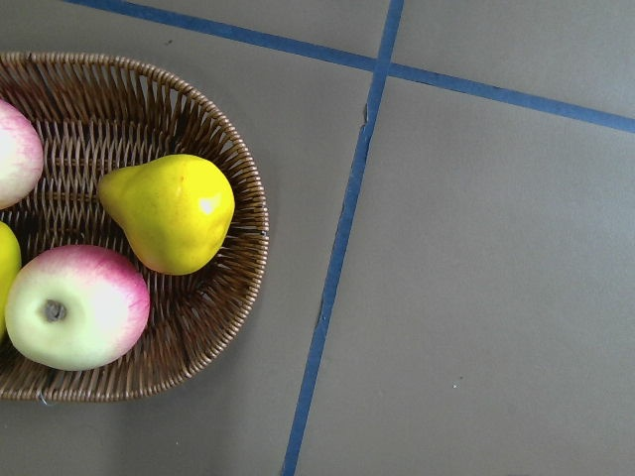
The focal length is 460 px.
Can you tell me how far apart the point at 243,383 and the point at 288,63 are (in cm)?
24.6

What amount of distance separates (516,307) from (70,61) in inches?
14.27

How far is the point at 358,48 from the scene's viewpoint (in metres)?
0.343

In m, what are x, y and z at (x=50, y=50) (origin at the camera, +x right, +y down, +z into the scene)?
(-0.200, -0.139, 0.341)

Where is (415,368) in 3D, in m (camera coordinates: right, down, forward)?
(0.075, 0.103, 0.357)

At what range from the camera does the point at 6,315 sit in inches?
10.77

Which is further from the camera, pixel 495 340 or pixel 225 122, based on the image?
pixel 495 340

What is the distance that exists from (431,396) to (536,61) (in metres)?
0.268

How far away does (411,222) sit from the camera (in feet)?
1.151

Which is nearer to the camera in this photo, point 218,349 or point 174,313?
point 218,349

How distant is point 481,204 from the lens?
0.351 meters

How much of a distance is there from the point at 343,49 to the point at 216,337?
0.752ft

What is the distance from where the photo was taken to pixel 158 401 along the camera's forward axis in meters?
0.354

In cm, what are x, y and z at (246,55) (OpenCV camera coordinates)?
(-5.4, -13.5, 34.2)

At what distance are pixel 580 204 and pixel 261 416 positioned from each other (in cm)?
29.6

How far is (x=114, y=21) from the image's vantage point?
13.38 inches

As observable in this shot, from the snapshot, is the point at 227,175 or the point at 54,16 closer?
the point at 227,175

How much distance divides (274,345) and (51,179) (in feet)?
0.676

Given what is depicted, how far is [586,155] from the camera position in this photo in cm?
35.0

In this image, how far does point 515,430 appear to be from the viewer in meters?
0.360

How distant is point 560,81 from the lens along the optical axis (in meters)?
0.347
